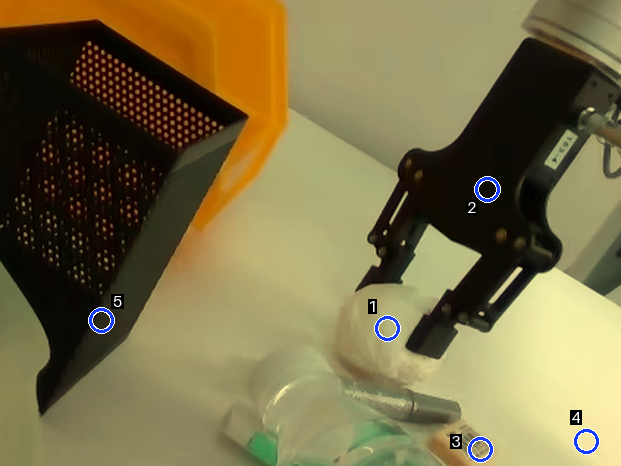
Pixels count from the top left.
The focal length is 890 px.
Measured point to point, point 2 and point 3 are 4.6 inches apart.
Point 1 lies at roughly 16.5 inches from the camera.
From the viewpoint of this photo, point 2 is 15.8 inches away.
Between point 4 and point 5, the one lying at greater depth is point 4.
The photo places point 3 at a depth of 16.3 inches.
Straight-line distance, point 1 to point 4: 6.4 inches.
